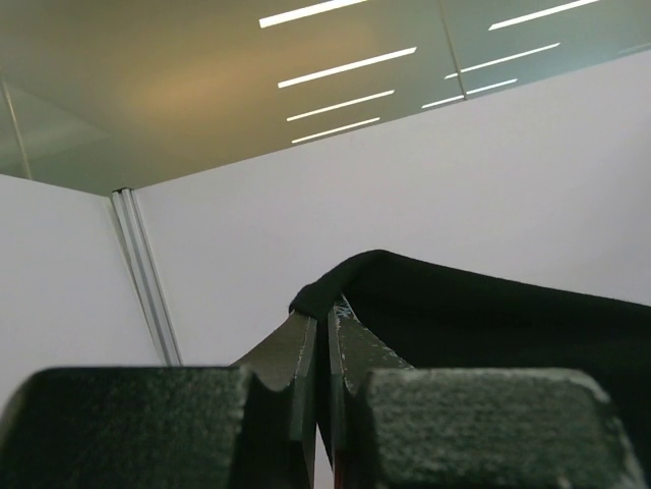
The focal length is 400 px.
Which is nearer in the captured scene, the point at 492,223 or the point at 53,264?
the point at 53,264

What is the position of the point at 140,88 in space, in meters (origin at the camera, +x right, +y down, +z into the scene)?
(-0.431, -0.375, 0.913)

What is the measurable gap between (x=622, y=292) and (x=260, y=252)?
71.4cm

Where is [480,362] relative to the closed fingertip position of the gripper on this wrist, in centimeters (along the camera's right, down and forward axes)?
(6.4, 2.8, 1.2)

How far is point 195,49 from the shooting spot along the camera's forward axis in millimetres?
905

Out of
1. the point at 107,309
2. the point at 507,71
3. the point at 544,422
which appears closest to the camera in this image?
the point at 544,422

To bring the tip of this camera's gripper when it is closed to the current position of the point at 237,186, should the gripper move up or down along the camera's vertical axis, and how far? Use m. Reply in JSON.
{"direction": "up", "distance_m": 0.140}

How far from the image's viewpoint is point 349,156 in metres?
0.768

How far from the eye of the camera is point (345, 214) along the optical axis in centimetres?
77.0

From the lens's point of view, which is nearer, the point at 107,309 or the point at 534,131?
the point at 107,309

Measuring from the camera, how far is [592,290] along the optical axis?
2.553ft

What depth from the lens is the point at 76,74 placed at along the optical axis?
911 mm

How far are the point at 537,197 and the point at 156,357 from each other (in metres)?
0.792

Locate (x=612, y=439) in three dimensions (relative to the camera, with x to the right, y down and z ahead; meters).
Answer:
(0.022, 0.015, 0.031)

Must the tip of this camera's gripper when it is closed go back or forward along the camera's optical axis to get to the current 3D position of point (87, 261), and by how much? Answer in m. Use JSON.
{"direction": "forward", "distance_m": 0.471}

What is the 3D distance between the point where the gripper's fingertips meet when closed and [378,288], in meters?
0.029

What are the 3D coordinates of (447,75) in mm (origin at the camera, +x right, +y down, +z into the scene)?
(270, -395, 898)

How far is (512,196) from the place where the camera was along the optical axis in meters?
0.772

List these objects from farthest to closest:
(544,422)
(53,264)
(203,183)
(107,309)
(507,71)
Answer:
(507,71), (203,183), (107,309), (53,264), (544,422)

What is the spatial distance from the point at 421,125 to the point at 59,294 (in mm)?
667

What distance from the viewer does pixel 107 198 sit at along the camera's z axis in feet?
2.357

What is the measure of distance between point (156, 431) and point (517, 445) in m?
0.028

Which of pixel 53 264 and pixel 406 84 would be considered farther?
pixel 406 84

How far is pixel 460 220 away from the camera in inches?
30.39

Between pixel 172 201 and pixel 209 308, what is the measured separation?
0.217 m

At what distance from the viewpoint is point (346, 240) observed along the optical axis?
770 millimetres

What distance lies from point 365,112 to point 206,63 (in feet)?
1.246
